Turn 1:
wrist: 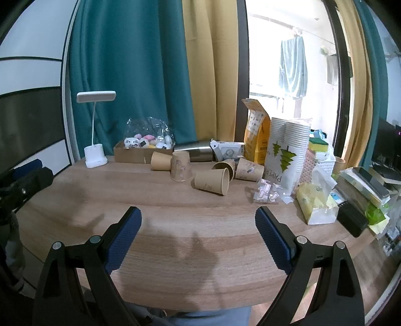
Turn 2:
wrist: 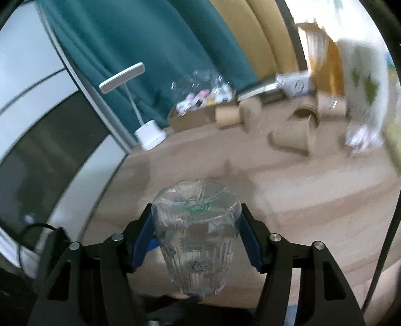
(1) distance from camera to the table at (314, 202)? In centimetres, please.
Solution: The table at (314, 202) appears at a camera distance of 20.8 centimetres.
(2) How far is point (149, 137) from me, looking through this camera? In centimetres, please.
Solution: From the viewpoint of this photo, point (149, 137) is 60.9 centimetres away.
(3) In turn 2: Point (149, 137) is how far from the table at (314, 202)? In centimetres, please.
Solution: Between the table at (314, 202) and point (149, 137), the distance is 58.7 centimetres.
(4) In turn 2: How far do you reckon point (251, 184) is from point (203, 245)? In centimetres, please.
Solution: Straight-line distance, point (251, 184) to point (203, 245): 24.0 centimetres.
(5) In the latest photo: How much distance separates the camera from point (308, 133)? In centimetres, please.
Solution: The distance between the lens and point (308, 133) is 26.0 centimetres.
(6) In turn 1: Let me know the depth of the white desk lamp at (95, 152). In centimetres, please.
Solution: The estimated depth of the white desk lamp at (95, 152) from the camera is 56.9 centimetres.
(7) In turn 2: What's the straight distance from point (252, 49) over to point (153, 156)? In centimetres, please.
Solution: Going straight from point (252, 49) to point (153, 156) covers 49.8 centimetres.
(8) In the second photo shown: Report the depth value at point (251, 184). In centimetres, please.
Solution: Point (251, 184) lies at roughly 29.7 centimetres from the camera.
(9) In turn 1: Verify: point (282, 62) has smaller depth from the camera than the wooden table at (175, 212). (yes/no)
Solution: no
